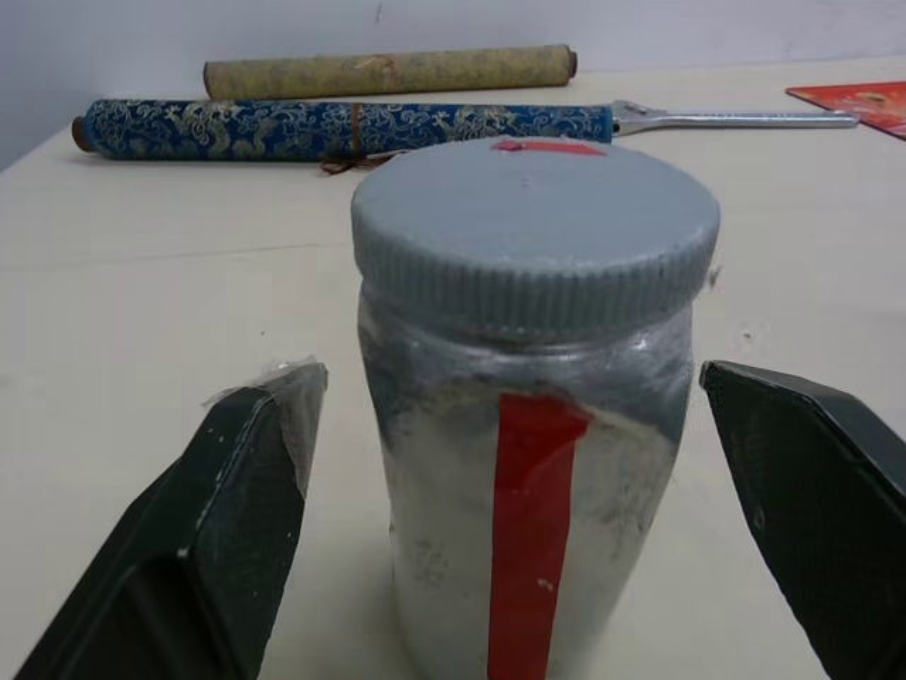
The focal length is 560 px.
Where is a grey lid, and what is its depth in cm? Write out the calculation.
Location: (479, 237)
Edge pixels: (353, 229), (712, 247)
Size in the image = sqrt((712 - 353)^2 + (247 - 229)^2) = 359 px
True size ≈ 4.1 cm
Depth = focal length * true size / size in the image = 560 * 4.1 / 359 = 6.4 cm
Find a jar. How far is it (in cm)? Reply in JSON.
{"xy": [532, 268], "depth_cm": 5.5}
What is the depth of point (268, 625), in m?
0.072
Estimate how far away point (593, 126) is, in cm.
38.3
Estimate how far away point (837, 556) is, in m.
0.066
